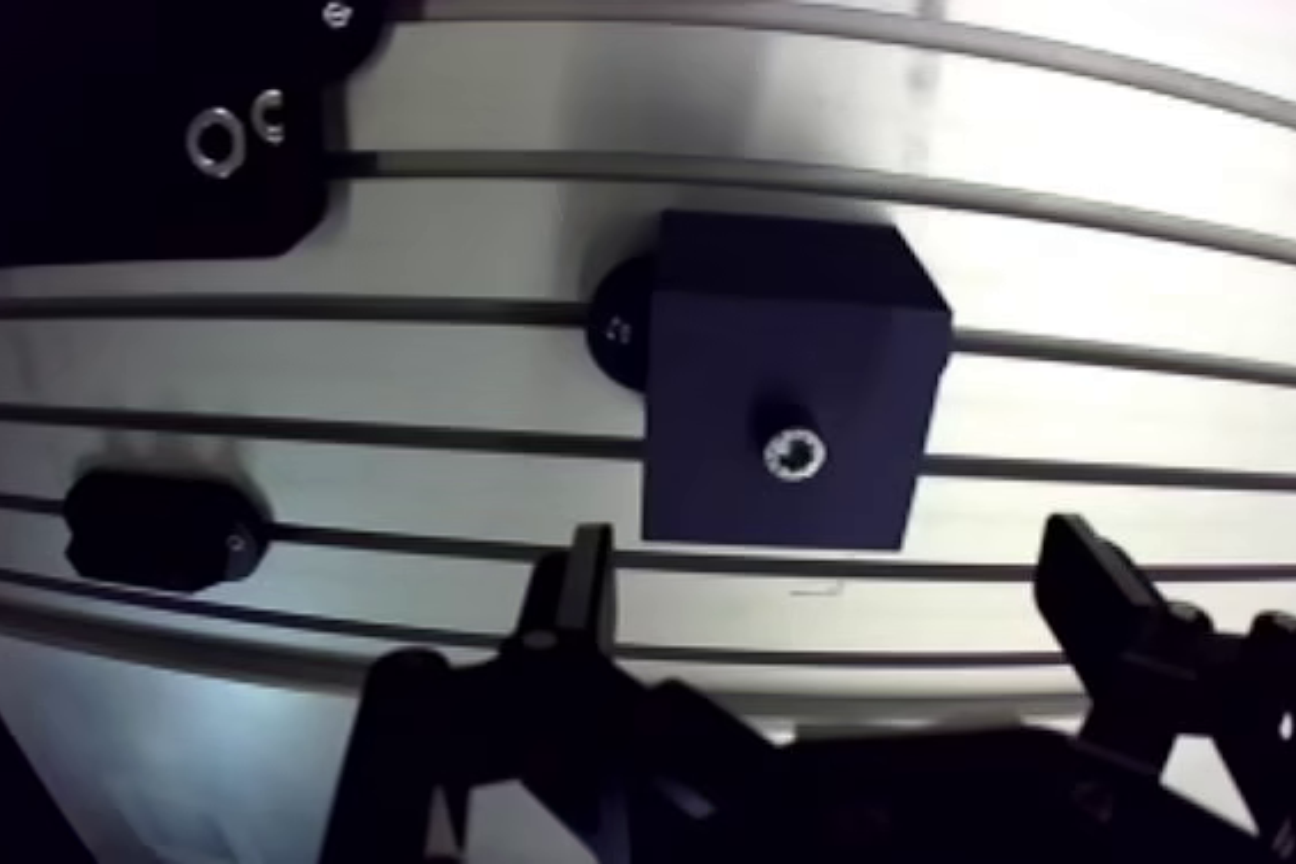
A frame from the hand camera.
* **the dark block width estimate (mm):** 72
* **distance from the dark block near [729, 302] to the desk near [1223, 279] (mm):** 197
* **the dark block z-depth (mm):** 208
